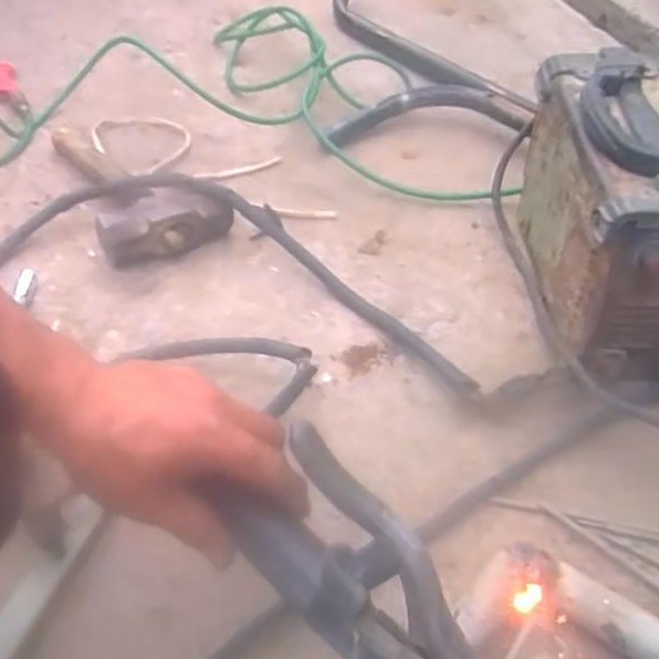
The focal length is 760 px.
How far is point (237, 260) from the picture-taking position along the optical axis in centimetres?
84.1

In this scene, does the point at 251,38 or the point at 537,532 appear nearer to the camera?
the point at 537,532

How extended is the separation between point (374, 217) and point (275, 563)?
0.570 m

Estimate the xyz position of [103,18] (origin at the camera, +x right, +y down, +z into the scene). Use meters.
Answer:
(-0.408, -0.562, 1.364)

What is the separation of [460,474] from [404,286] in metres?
0.247

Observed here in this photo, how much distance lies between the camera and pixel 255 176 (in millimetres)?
961

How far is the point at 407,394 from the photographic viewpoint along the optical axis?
701 mm

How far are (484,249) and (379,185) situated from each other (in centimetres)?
16.6

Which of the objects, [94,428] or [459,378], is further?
[459,378]

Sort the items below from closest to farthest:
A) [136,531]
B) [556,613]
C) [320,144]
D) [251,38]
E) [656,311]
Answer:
[556,613] < [136,531] < [656,311] < [320,144] < [251,38]

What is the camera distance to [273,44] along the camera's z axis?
47.58 inches

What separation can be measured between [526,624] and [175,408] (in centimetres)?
30.1

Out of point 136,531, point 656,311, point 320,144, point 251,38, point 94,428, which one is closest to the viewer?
point 94,428

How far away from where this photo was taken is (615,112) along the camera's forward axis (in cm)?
67.0

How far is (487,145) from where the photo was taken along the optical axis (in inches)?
39.87

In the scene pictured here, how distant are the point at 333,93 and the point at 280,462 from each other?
2.668 ft

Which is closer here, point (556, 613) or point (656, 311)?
point (556, 613)

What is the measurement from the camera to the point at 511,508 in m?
0.609

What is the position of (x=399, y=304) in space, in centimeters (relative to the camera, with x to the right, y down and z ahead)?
(7.3, -2.6, 79.1)

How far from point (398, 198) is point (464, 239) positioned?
0.354 ft

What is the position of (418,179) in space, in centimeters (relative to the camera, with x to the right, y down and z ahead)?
(11.3, -19.0, 96.4)

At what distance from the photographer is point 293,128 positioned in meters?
1.031

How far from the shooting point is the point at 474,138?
1027 mm
